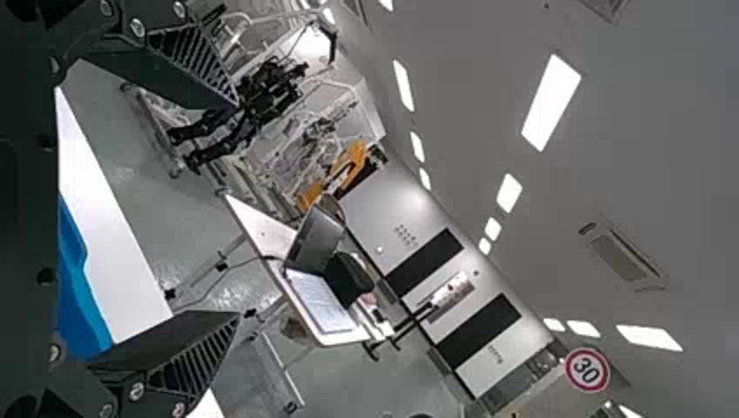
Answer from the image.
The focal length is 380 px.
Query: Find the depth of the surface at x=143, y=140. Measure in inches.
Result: around 115.9 inches
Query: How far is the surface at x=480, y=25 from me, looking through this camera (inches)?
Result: around 126.7 inches
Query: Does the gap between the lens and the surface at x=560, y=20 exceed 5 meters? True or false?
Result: false
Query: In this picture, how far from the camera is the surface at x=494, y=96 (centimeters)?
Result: around 384.2 centimeters
